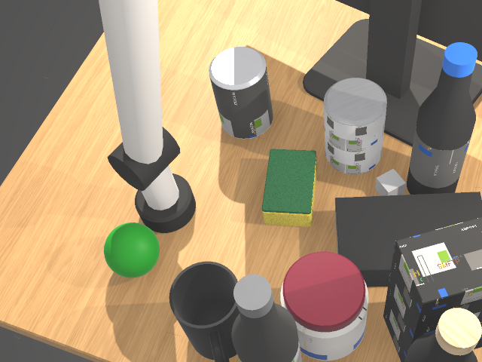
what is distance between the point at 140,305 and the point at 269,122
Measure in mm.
300 millimeters
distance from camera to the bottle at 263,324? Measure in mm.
504 millimeters
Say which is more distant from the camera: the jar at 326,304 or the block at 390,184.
the block
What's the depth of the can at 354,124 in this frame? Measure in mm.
715 millimeters
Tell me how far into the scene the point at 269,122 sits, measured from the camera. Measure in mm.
853 millimeters
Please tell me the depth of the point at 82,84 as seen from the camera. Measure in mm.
959 millimeters
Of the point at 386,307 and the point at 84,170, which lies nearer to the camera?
the point at 386,307
